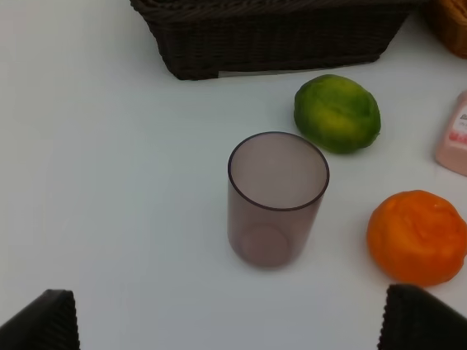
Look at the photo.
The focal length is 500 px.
What is the depth value of the cup? Use a full sentence.
The cup is at a depth of 36.2 centimetres.
Across, is the cup bigger than 12 centimetres?
no
